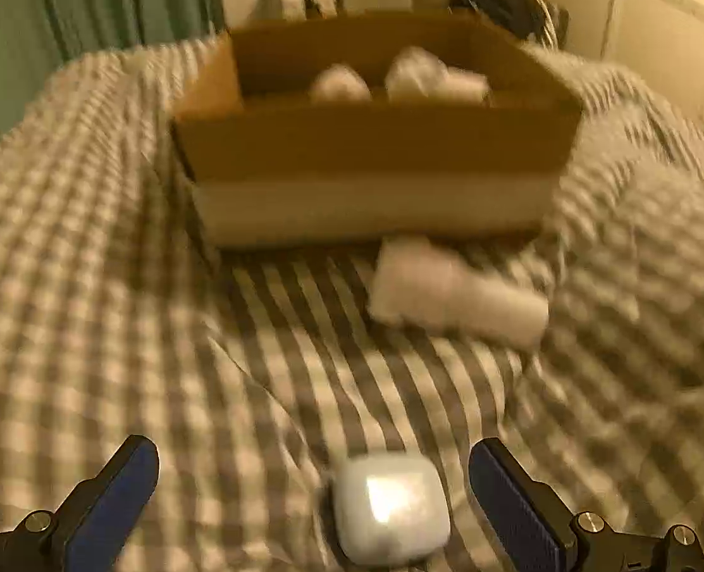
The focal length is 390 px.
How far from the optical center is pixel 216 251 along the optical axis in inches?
9.75

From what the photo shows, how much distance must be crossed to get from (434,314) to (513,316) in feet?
0.15

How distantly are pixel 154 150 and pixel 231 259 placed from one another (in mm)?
141

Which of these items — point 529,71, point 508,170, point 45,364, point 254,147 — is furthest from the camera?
point 529,71

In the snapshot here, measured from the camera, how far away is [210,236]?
22.1 cm

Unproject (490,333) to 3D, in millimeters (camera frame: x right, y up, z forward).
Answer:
(76, -24, 203)

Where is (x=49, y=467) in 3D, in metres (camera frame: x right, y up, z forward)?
(-0.101, -0.059, 0.091)

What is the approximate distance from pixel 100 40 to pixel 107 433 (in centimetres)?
238.5

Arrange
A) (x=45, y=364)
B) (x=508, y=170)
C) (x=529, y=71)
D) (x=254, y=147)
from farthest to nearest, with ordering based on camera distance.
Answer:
1. (x=529, y=71)
2. (x=508, y=170)
3. (x=254, y=147)
4. (x=45, y=364)

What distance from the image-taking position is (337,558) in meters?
0.13

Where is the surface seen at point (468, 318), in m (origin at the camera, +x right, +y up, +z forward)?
(0.062, -0.016, 0.200)

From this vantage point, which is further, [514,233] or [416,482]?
[514,233]

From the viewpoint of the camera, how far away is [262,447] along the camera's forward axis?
0.15 meters

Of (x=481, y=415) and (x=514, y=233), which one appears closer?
(x=481, y=415)

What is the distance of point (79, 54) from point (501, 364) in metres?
2.40

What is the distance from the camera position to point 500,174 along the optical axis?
197 millimetres

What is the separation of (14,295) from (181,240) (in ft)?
0.39

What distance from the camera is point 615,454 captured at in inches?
4.92

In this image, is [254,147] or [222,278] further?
[222,278]

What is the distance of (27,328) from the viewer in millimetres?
126

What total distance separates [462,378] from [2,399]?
20.6 cm

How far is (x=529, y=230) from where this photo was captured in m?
0.24

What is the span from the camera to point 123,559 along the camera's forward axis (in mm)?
86
